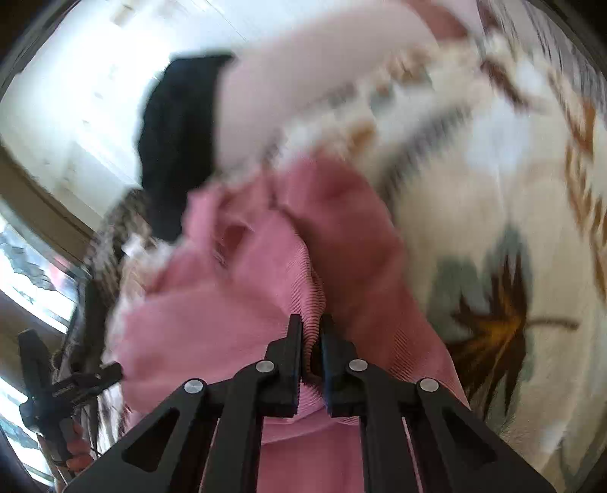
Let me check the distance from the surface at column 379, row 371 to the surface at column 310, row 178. 13.5 centimeters
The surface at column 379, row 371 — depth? 7.2 centimeters
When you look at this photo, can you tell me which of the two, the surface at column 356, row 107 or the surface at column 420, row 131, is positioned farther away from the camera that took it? the surface at column 356, row 107
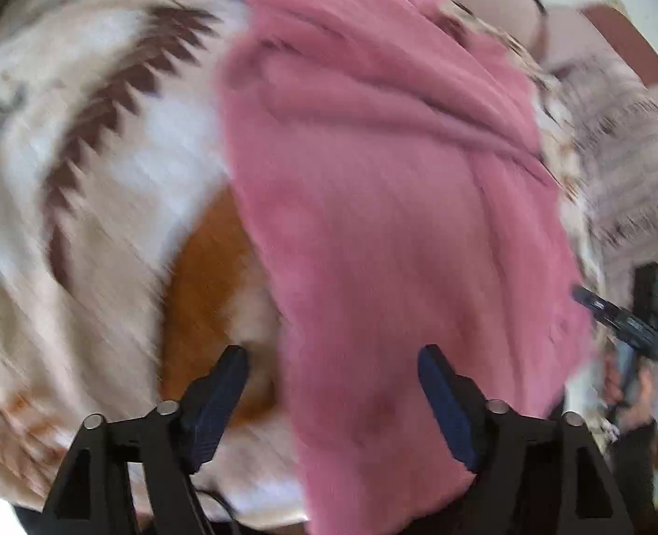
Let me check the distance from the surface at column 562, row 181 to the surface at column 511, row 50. 36.1 centimeters
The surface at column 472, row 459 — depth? 6.3 centimeters
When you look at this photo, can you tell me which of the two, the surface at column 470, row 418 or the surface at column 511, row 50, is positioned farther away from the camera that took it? the surface at column 511, row 50
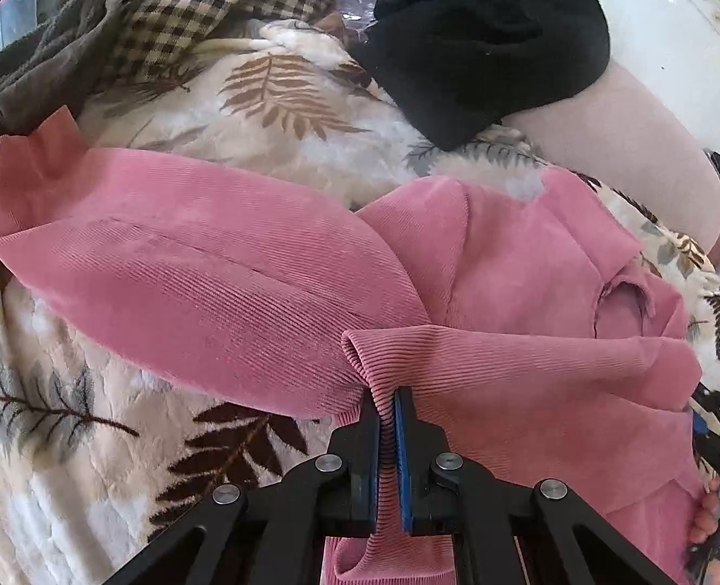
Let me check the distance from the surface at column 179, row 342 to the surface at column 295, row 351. 4.9 centimeters
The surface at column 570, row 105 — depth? 39.8 centimeters
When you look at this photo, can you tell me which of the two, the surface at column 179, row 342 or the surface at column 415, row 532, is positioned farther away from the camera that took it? the surface at column 179, row 342
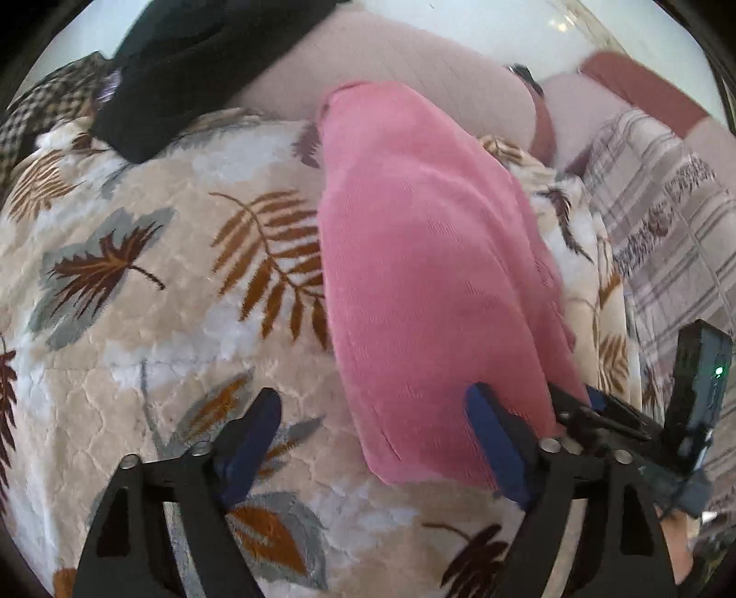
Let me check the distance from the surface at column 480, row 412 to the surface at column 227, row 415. 14.0 centimeters
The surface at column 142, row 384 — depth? 13.6 centimeters
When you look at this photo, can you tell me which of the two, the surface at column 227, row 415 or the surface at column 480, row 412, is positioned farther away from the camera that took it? the surface at column 227, row 415
